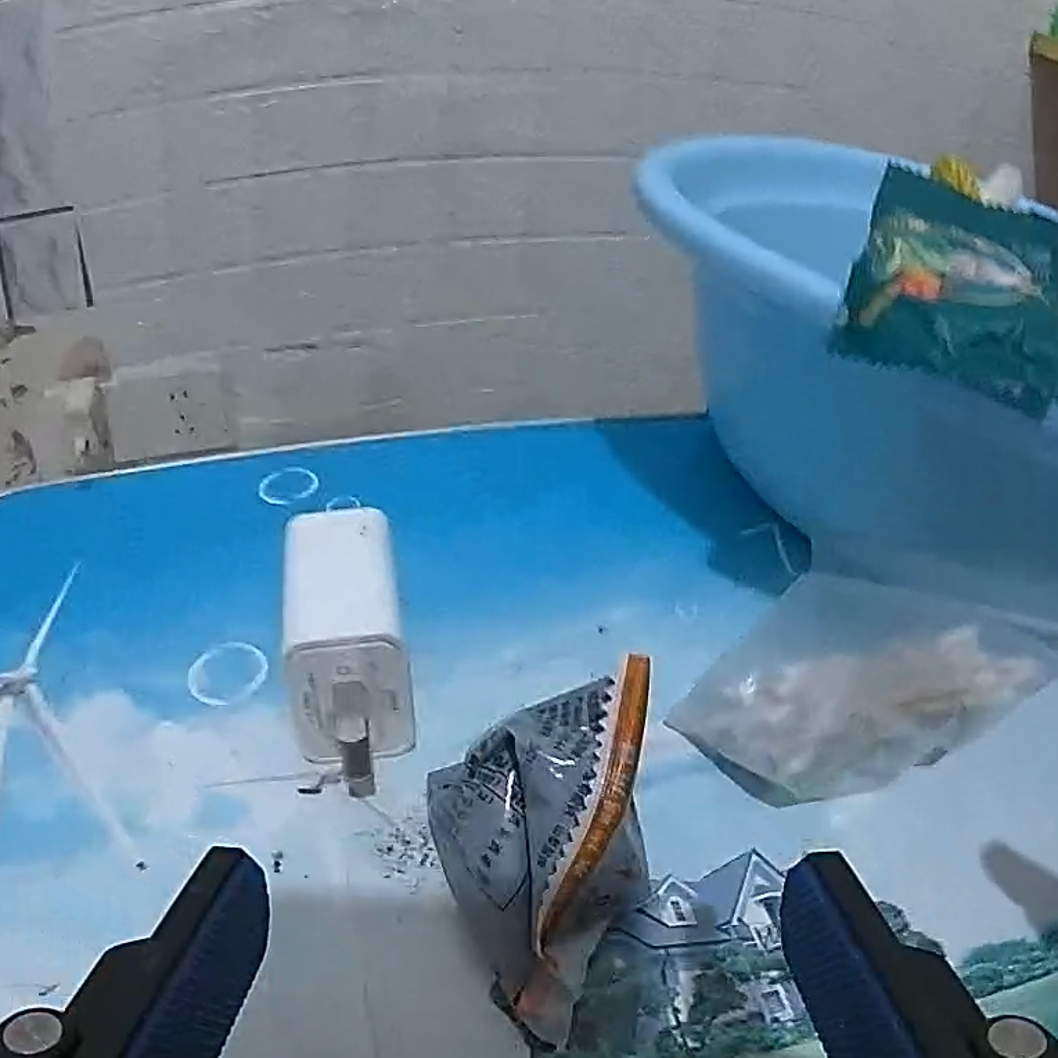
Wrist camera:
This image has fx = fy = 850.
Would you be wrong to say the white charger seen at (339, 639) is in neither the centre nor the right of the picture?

no

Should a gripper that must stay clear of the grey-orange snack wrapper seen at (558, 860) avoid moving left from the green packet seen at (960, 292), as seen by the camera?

yes

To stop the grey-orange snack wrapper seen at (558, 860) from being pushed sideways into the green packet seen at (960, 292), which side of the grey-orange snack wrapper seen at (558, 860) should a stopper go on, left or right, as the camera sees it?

right

